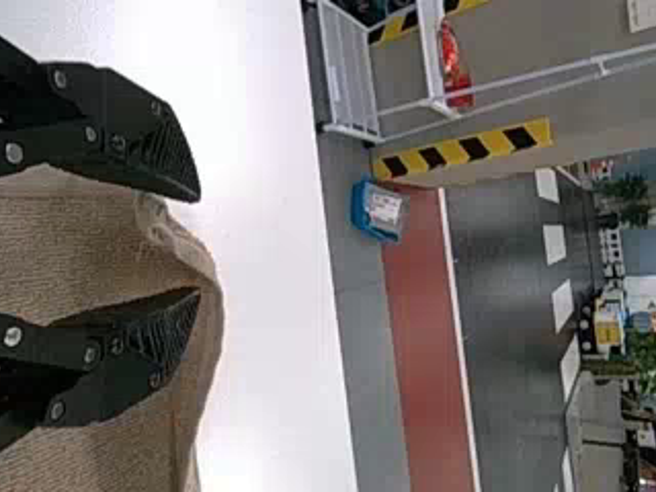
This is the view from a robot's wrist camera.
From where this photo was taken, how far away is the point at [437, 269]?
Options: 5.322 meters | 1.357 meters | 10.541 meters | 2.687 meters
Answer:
2.687 meters
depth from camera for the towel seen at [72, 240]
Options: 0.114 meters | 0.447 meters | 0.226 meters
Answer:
0.226 meters
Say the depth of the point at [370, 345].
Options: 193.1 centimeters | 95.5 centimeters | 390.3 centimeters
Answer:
193.1 centimeters
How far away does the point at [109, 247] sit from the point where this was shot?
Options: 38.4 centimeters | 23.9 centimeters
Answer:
23.9 centimeters
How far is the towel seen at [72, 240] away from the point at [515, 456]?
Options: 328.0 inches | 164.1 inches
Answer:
164.1 inches
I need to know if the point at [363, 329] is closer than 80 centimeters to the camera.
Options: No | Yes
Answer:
No
